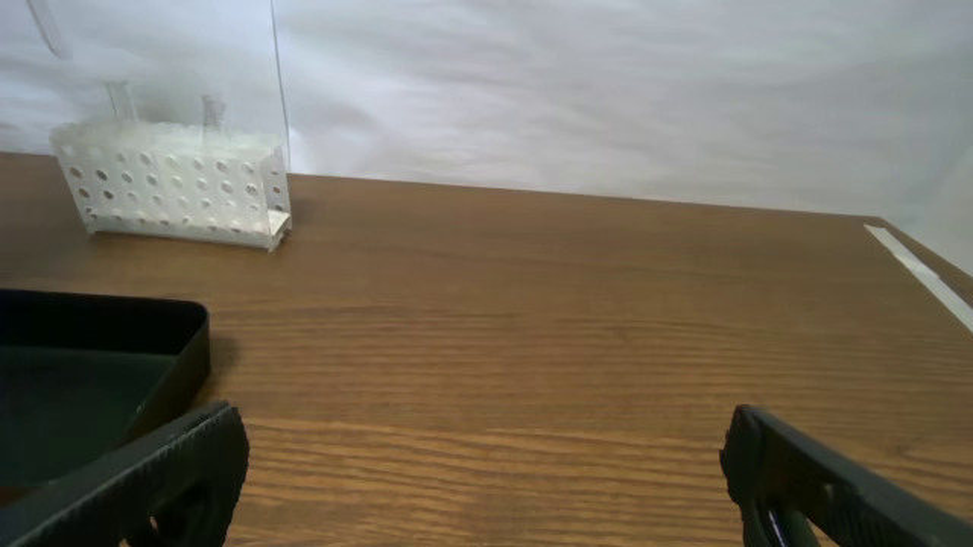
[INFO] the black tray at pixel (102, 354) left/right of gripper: left
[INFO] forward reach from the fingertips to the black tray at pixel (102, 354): 0.19 m
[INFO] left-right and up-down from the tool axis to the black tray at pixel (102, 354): 0.26 m left, 0.13 m down
